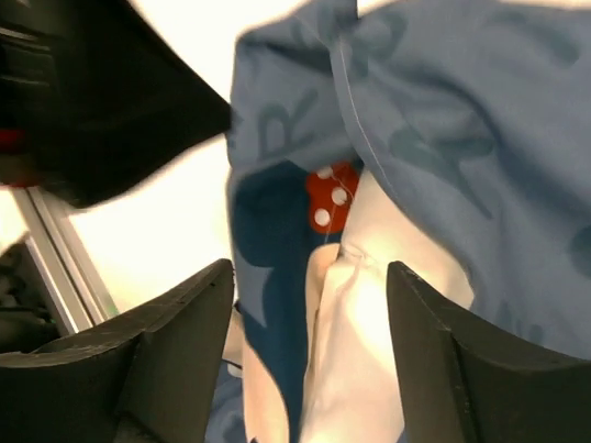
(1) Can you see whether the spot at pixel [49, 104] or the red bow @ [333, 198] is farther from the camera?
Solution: the red bow @ [333, 198]
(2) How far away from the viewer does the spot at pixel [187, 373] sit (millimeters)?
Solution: approximately 104 mm
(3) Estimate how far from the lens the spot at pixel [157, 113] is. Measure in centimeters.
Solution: approximately 15.7 cm
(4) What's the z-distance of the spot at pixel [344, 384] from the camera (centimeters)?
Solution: approximately 23.4 cm
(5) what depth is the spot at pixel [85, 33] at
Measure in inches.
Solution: approximately 4.9 in
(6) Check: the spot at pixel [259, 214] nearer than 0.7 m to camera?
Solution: yes
